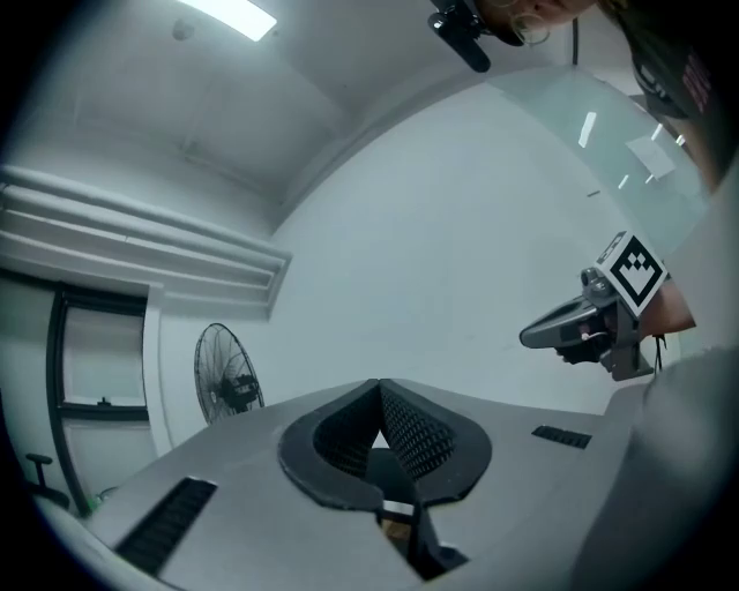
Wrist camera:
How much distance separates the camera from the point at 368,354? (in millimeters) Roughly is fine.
864
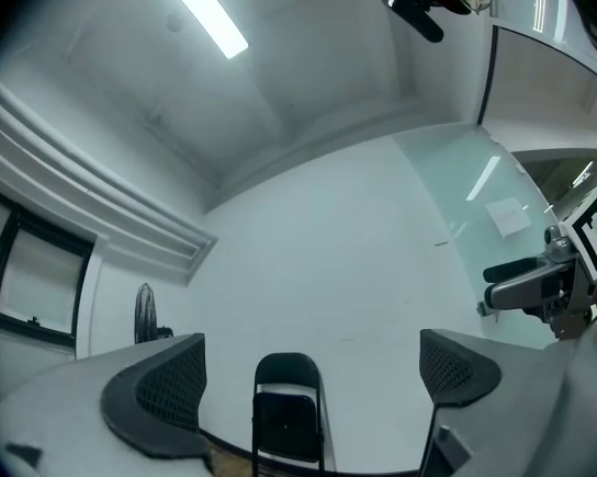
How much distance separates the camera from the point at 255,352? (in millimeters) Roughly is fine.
995
